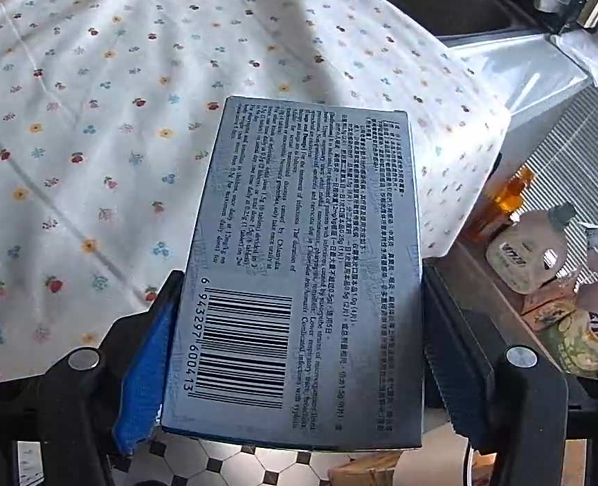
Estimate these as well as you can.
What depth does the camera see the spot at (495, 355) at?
8.1cm
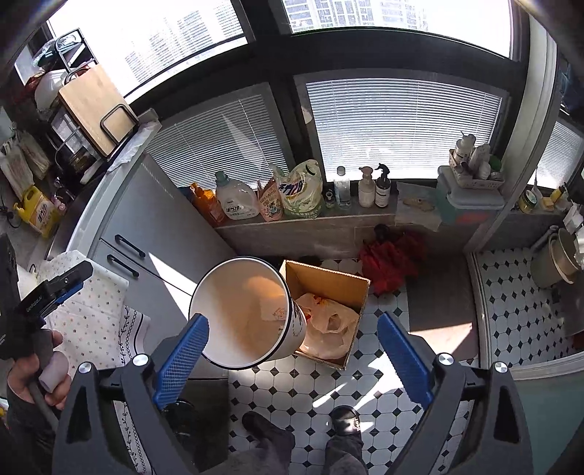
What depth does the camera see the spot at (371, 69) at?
43.6cm
